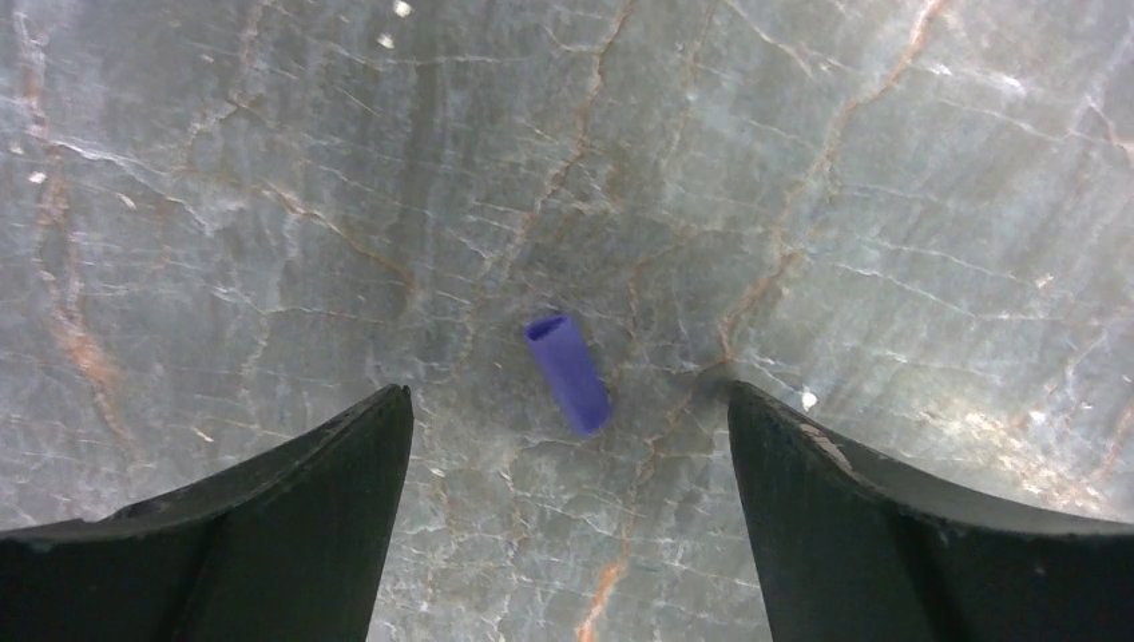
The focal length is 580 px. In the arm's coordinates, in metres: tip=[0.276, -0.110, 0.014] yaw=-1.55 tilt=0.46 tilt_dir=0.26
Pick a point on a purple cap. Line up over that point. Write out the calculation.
Purple cap: pixel (552, 335)
Spot straight below the gripper: (568, 395)
Gap right in the image ~ -0.004 m
Gap up in the image ~ 0.017 m
Image right, in the arm's axes = (cos(yaw), sin(yaw)) = (cos(-1.55), sin(-1.55)) = (0.021, -1.000)
Image up, in the arm's axes = (-sin(yaw), cos(yaw)) = (1.000, 0.021)
Move = gap right * image right + gap up * image up = -0.004 * (0.021, -1.000) + 0.017 * (1.000, 0.021) = (0.017, 0.004) m
Target = tip + move = (0.276, -0.110) + (0.017, 0.004) = (0.293, -0.106) m
Length of the move = sqrt(0.017**2 + 0.004**2) = 0.017 m
Lined up before moving (within 0.02 m)? 0.017 < 0.02, so yes
